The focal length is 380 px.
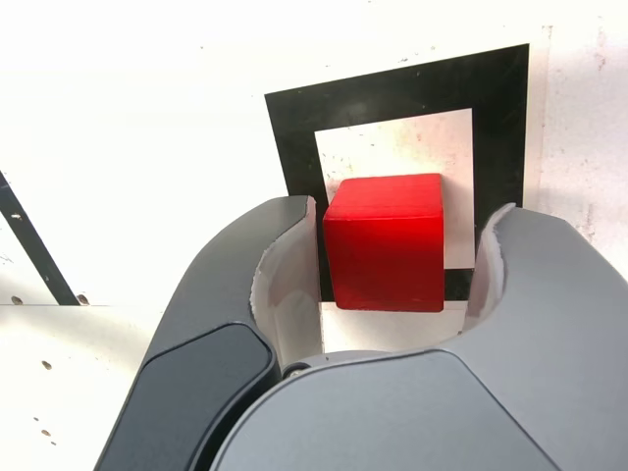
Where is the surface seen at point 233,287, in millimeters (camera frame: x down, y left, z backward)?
(11, 17, -84)

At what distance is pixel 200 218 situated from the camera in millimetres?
197

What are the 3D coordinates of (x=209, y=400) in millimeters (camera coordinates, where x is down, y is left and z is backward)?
(27, 17, -62)

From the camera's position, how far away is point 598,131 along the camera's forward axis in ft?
0.438

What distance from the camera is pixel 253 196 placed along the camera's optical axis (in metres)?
0.183

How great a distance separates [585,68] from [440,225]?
0.073 metres

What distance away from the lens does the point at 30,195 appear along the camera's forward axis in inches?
8.74

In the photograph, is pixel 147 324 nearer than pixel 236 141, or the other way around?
pixel 236 141

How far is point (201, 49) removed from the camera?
156 millimetres

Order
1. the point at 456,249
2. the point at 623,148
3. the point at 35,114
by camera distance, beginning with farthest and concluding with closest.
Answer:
the point at 35,114 → the point at 456,249 → the point at 623,148

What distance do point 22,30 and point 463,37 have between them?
0.191 m

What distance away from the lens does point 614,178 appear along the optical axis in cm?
13.9

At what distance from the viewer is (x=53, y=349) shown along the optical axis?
0.972ft

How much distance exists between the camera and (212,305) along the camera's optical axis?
8.0 centimetres

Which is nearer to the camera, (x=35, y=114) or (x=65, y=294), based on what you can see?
(x=35, y=114)

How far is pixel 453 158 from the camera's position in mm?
151

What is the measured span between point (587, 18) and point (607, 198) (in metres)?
0.064

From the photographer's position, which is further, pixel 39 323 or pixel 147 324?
pixel 39 323

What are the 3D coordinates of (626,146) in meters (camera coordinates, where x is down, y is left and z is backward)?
(-0.031, -0.111, -0.134)

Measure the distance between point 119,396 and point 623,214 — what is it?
1.132 ft

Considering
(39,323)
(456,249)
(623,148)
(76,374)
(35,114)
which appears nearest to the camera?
(623,148)

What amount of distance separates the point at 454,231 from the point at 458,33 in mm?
76
